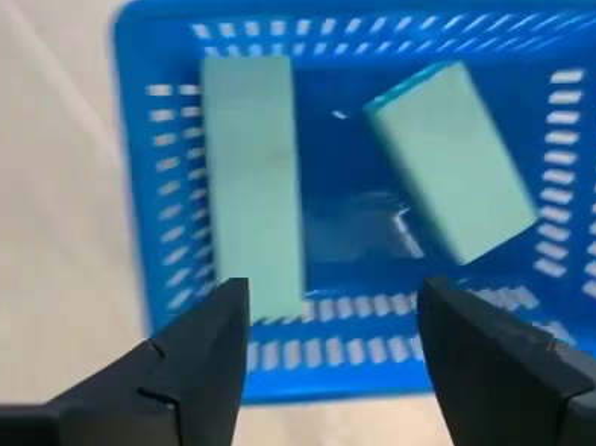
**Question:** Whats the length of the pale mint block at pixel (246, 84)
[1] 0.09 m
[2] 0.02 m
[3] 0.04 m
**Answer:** [1]

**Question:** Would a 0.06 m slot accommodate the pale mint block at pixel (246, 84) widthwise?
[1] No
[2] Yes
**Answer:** [2]

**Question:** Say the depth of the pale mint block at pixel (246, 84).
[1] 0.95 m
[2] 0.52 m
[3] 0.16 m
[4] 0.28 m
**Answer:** [3]

